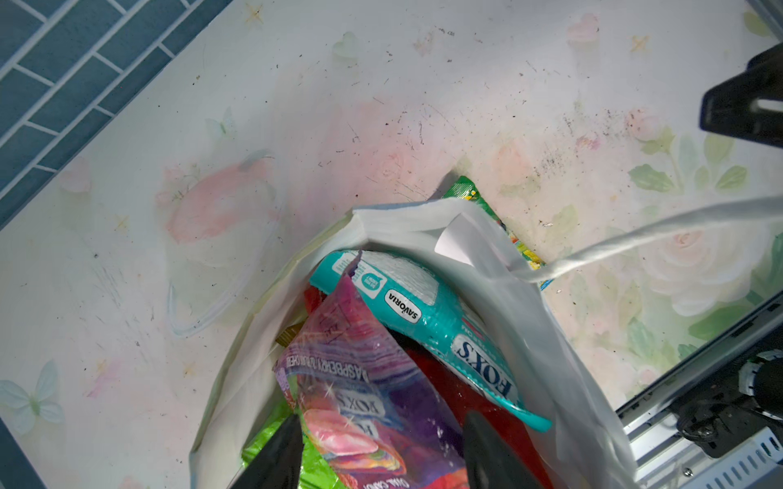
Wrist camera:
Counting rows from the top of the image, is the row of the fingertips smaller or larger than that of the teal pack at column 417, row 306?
larger
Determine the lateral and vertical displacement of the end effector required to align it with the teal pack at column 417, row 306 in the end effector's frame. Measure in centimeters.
right: 2.1 cm and up: 0.2 cm
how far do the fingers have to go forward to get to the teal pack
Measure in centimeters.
about 6.3 cm
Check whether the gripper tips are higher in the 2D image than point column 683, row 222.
no
